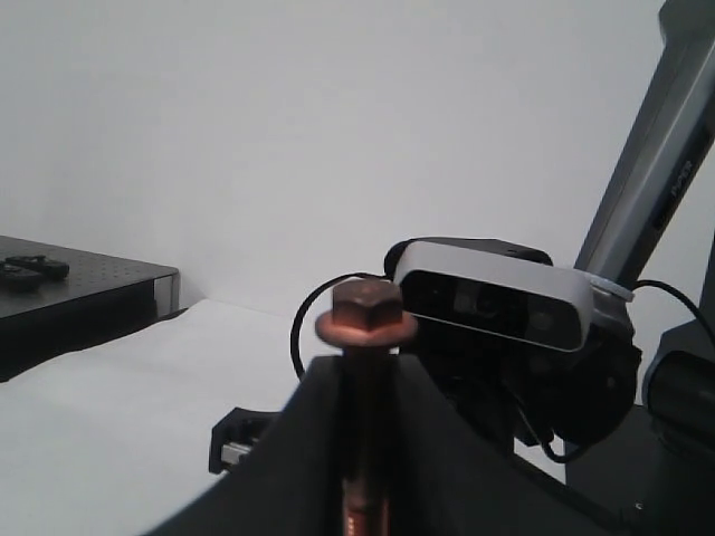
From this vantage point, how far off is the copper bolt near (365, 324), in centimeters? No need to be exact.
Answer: 11 cm
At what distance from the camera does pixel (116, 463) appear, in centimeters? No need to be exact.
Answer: 49 cm
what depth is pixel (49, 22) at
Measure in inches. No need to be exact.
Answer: 39 in
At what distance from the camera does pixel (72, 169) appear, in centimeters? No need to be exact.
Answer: 104 cm
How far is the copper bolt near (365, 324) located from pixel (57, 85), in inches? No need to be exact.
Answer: 43 in
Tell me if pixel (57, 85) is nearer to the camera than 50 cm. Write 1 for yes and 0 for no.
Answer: 0
